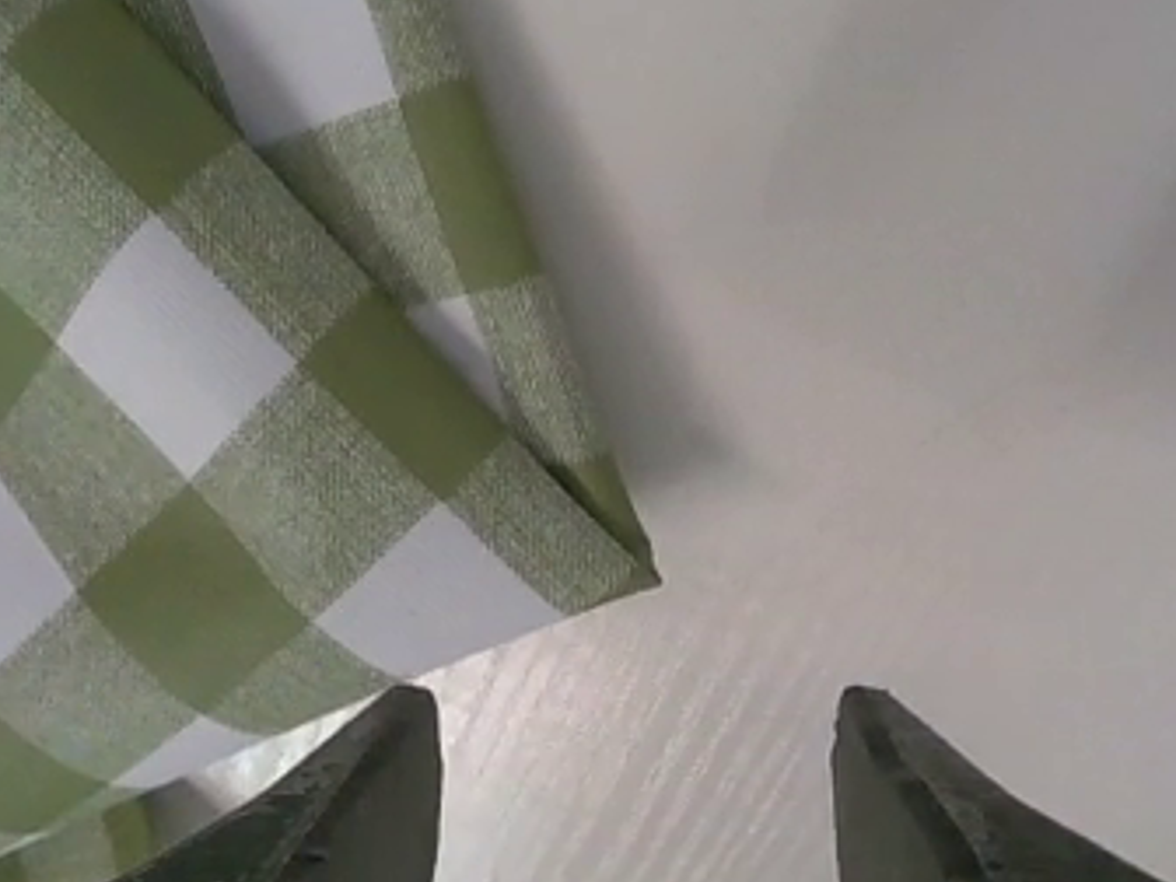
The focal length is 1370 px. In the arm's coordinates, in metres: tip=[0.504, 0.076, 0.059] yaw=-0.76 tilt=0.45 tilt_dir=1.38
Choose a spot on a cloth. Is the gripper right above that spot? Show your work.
Cloth: at (12, 449)
Where the gripper would land: (714, 519)
Error right in the picture: about -0.088 m
Error up in the picture: about 0.013 m
Picture right, in the arm's axes = (cos(yaw), sin(yaw)) = (cos(-0.76), sin(-0.76)) = (0.725, -0.689)
Picture up, in the arm's axes = (-sin(yaw), cos(yaw)) = (0.689, 0.725)
Move = error right * picture right + error up * picture up = -0.088 * (0.725, -0.689) + 0.013 * (0.689, 0.725) = (-0.055, 0.070) m
New position = tip + move = (0.504, 0.076) + (-0.055, 0.070) = (0.449, 0.146) m
Distance to move = sqrt((-0.055)^2 + 0.070^2) = 0.089 m
Lined up (within 0.02 m)? 0.089 >= 0.02, so no
